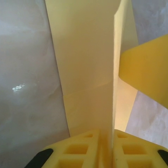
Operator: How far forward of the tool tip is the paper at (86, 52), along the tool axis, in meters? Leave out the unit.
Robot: 0.020
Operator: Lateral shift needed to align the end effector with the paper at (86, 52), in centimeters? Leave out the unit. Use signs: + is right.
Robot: -1.3
